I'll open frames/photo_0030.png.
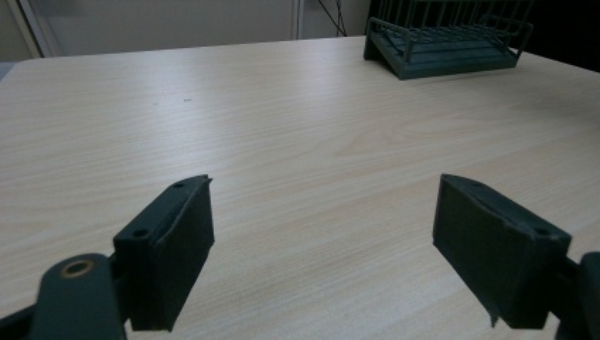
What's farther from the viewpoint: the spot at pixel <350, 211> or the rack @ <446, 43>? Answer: the rack @ <446, 43>
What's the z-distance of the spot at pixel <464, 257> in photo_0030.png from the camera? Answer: 8.6 centimetres
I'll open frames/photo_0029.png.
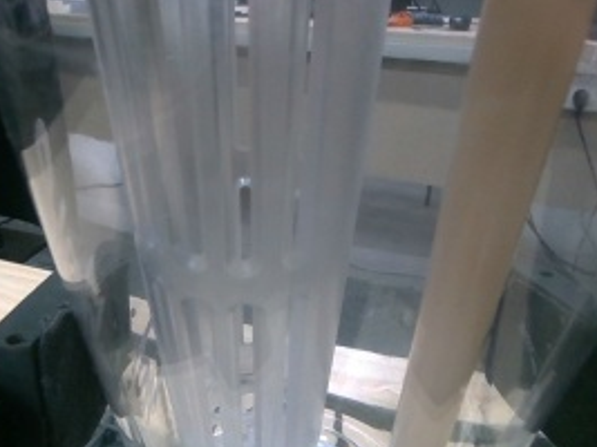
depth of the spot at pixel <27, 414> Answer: 6.3 centimetres
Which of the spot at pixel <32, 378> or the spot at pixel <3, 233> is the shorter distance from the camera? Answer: the spot at pixel <32, 378>
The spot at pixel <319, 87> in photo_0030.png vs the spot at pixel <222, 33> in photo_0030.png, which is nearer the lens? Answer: the spot at pixel <319, 87> in photo_0030.png
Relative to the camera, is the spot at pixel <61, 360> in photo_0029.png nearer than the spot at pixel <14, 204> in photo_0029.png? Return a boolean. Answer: true
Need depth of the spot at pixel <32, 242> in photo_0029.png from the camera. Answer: 143.4 centimetres
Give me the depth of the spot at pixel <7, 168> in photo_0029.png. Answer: 130.3 centimetres
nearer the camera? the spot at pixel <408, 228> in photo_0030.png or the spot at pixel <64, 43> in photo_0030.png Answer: the spot at pixel <408, 228> in photo_0030.png
